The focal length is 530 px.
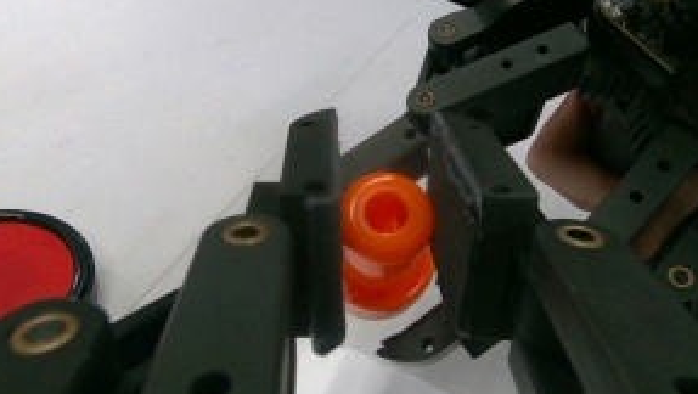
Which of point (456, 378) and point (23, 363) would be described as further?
point (456, 378)

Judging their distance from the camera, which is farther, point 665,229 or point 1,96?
point 1,96

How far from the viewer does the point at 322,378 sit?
201 millimetres

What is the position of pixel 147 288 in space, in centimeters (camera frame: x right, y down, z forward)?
(-8.1, 3.7, 21.1)

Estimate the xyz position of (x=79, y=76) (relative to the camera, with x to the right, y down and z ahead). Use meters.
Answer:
(-0.149, -0.067, 0.292)

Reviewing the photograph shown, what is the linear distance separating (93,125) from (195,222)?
8.3 cm

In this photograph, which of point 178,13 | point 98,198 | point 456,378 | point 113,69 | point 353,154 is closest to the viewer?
point 353,154

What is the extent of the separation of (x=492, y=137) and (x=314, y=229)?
1.56 inches

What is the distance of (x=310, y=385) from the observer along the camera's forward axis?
0.648 ft

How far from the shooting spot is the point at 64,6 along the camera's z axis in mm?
337

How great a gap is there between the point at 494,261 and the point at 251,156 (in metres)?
0.209

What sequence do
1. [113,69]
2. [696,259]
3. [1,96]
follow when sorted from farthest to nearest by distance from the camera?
[113,69] > [1,96] > [696,259]

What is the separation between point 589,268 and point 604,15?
0.097 m

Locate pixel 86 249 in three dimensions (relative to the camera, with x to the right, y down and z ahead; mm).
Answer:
(-102, 20, 204)

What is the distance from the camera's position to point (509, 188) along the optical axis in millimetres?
85

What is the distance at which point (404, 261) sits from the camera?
0.105 meters

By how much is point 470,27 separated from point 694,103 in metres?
0.061

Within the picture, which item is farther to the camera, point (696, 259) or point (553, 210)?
point (553, 210)

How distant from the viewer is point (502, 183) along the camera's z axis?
86mm

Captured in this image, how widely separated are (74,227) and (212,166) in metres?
0.071

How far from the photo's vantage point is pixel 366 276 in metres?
0.111

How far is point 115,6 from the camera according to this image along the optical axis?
35.0cm

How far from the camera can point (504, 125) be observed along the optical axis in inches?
6.52
